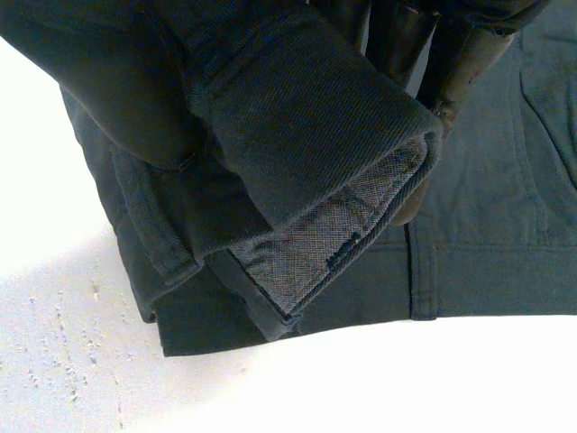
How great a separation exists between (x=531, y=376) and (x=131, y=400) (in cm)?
24.4

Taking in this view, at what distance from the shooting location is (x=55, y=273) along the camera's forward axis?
0.144m

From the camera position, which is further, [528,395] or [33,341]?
[528,395]

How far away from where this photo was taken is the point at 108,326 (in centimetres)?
14.6

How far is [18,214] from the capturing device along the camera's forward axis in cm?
14.6

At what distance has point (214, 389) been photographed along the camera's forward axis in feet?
0.513

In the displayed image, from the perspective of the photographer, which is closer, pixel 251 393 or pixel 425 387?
pixel 251 393

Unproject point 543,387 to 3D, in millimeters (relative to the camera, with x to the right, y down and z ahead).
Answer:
(171, 115, 234)

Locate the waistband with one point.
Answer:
(306, 117)

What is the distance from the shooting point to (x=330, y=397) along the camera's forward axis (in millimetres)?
181

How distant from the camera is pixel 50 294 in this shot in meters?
0.142

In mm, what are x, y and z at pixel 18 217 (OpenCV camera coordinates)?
(-110, 2, 146)

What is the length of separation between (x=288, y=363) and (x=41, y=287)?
115mm

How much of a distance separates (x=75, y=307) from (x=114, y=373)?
0.031m

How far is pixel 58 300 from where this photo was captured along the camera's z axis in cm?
14.2

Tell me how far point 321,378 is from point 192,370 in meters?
0.067

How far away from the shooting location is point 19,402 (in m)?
0.130
